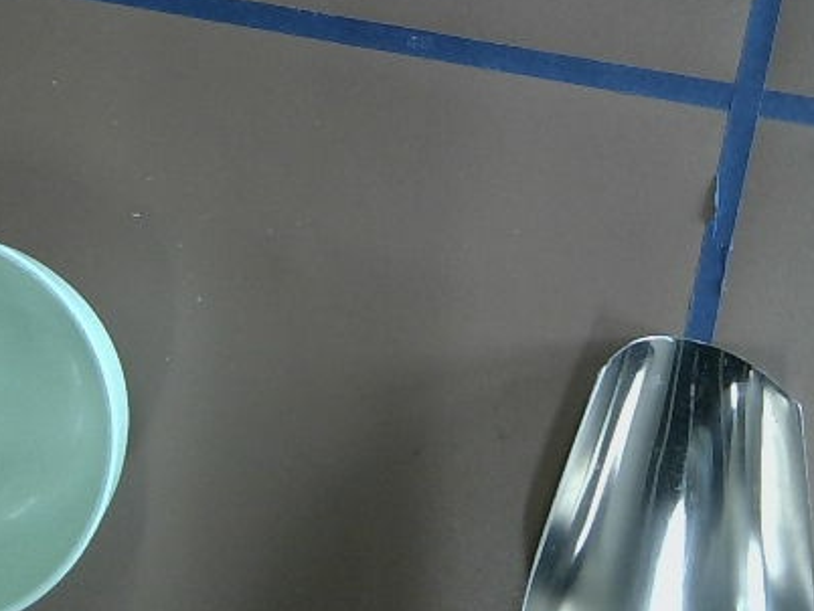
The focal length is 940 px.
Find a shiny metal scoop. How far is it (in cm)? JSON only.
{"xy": [675, 551], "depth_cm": 31.8}
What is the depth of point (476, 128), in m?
0.347
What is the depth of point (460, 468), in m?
0.350
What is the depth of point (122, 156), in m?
0.360
